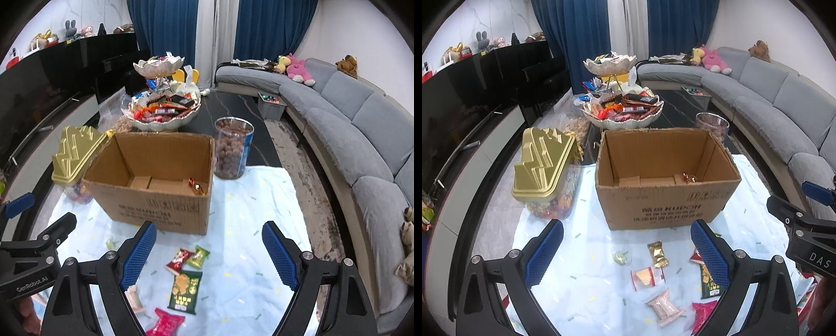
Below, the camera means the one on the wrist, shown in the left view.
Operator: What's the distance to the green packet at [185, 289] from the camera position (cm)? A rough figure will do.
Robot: Roughly 24 cm from the viewpoint.
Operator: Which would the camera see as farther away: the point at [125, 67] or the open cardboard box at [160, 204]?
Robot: The point at [125, 67], it's more distant.
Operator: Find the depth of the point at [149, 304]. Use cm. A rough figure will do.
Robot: It's about 22 cm away.
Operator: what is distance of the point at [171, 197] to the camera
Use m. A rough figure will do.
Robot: Its depth is about 0.22 m.
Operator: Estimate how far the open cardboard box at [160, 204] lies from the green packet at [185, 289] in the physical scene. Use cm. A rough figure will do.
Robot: Straight line: 17 cm.
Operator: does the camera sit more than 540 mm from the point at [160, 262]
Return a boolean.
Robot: false
